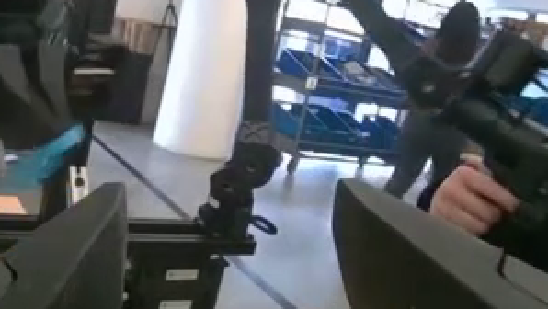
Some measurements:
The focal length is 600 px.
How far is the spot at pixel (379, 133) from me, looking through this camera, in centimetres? about 511.9 cm
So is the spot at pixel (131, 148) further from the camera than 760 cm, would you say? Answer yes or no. no
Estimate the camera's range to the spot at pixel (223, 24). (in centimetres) about 438.5 cm
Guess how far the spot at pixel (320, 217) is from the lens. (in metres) about 4.259 m
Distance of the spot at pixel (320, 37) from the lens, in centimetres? about 482.7 cm
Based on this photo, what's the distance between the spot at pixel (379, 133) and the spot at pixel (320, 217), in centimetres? about 119.1 cm
